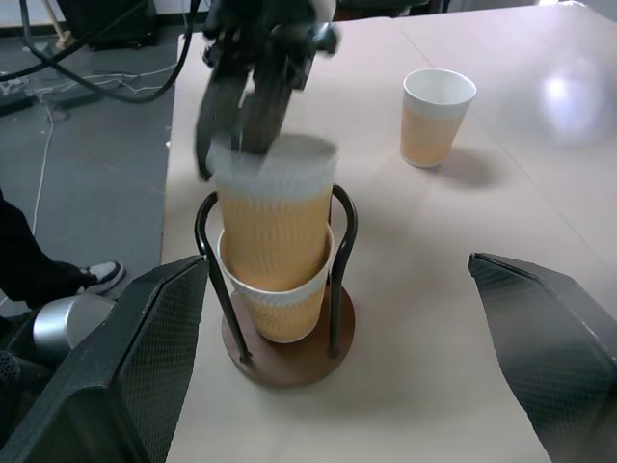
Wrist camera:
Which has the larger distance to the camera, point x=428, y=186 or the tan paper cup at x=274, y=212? Point x=428, y=186
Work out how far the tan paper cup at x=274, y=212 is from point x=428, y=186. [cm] 26cm
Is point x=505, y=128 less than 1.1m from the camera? Yes
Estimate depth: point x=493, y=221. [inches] 14in
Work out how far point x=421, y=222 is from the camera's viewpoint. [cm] 37cm
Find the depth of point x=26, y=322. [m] 0.42m
